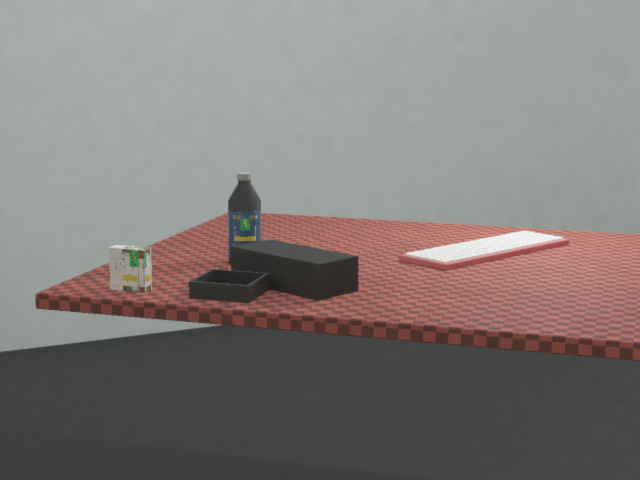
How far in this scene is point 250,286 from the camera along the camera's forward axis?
204.8cm

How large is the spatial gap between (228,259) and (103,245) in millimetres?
2248

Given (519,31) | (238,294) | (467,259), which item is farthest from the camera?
(519,31)

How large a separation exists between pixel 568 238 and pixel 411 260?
0.50m

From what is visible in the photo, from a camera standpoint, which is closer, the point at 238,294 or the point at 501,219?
the point at 238,294

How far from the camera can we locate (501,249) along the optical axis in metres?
2.48

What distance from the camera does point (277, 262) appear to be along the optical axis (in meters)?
2.13

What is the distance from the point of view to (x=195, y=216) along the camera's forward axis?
4.70 meters

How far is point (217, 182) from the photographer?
185.77 inches

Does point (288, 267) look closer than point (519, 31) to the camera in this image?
Yes

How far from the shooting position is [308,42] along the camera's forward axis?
4806 millimetres

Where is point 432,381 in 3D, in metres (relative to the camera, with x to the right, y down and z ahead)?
(0.402, 0.506, 4.093)

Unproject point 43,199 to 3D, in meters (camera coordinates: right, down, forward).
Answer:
(-1.061, -0.155, 4.391)

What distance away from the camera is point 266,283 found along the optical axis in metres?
2.13

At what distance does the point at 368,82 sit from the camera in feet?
16.32

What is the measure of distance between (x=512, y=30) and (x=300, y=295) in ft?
11.42

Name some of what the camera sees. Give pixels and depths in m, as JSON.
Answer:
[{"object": "box", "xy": [299, 268], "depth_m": 2.093}, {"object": "tray", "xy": [229, 291], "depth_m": 2.053}]

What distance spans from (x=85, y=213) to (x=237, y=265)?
2.40 metres
